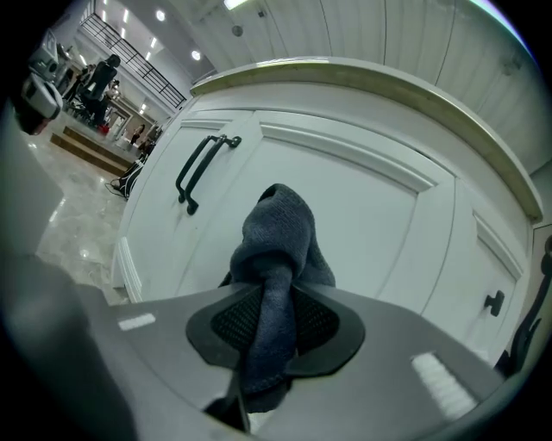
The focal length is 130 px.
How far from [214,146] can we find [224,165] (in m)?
0.027

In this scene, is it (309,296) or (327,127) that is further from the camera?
(327,127)

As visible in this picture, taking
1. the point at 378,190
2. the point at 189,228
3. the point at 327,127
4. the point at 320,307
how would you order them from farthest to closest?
the point at 189,228 > the point at 327,127 > the point at 378,190 > the point at 320,307

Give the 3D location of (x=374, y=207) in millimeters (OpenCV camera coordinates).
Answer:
(83, -9, 98)

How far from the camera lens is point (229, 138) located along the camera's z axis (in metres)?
0.168

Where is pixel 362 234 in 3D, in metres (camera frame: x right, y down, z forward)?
(0.069, 0.014, 0.097)

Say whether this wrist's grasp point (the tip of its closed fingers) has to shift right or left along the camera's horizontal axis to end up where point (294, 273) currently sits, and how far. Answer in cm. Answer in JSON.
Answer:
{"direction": "right", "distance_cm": 1.9}

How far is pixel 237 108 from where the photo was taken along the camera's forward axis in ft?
0.607

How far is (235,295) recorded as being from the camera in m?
0.071

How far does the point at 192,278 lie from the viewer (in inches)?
5.22

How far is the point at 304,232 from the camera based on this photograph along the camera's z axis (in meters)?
0.103

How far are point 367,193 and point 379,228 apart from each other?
0.033 metres

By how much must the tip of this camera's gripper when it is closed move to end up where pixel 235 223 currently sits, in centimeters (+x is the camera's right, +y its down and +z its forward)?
(-3.9, -4.7, 2.6)

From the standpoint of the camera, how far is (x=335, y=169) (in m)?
0.116

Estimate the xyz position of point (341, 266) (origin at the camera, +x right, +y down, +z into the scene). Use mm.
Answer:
(51, 40, 96)

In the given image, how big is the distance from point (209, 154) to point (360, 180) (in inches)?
6.59

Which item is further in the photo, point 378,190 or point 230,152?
point 230,152

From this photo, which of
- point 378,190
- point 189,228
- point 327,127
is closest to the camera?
point 378,190

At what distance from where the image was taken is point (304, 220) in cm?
10.5

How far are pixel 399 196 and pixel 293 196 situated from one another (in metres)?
0.099

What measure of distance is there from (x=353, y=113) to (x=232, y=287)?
0.717ft

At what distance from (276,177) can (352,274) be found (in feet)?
0.379

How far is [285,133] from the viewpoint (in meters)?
0.140

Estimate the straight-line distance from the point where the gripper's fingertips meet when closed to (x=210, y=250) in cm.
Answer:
7.8

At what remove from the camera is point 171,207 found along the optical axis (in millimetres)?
173

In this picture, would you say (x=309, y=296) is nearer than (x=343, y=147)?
Yes

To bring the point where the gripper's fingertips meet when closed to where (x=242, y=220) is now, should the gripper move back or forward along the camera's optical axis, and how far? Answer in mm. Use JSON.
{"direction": "forward", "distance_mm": 24}
